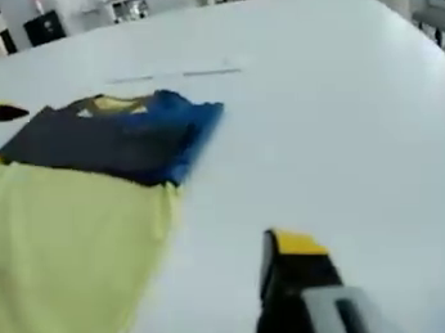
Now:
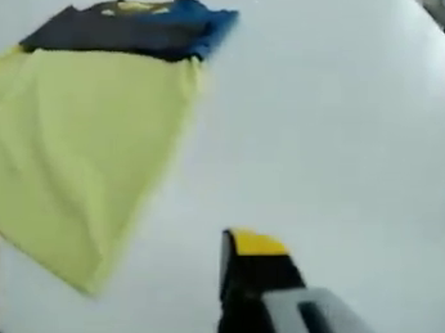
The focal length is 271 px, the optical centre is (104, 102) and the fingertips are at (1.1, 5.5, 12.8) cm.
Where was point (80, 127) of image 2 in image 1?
[47, 272]
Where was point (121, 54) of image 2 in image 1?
[95, 175]
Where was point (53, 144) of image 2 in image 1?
[23, 290]
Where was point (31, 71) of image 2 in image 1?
[6, 191]
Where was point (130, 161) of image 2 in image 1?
[94, 317]
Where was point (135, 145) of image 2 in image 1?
[100, 299]
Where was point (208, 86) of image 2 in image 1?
[187, 212]
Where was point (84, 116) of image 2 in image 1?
[51, 259]
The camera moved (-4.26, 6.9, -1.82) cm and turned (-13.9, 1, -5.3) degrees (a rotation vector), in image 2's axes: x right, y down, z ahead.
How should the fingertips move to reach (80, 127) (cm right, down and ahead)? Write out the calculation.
Same point in image 1: (47, 272)
Lens distortion: too large to triangulate
Depth ≈ 24.8 cm
Right of the camera = (x − centre x) × depth ÷ focal length = (80 − 104) × 24.8 ÷ 271 = -2.2 cm
Down from the camera = (y − centre y) × depth ÷ focal length = (127 − 102) × 24.8 ÷ 271 = 2.3 cm
Offset = (right, down, depth) − fingertips = (-2.2, 2.3, 24.8) − (1.1, 5.5, 12.8) = (-3.3, -3.2, 12.0) cm
Between the fingers? no
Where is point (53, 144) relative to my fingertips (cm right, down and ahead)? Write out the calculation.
Same point in image 1: (23, 290)
Lens distortion: too large to triangulate
Depth ≈ 24.3 cm
Right of the camera = (x − centre x) × depth ÷ focal length = (53 − 104) × 24.3 ÷ 271 = -4.6 cm
Down from the camera = (y − centre y) × depth ÷ focal length = (144 − 102) × 24.3 ÷ 271 = 3.8 cm
Offset = (right, down, depth) − fingertips = (-4.6, 3.8, 24.3) − (1.1, 5.5, 12.8) = (-5.7, -1.7, 11.5) cm
Between the fingers? no
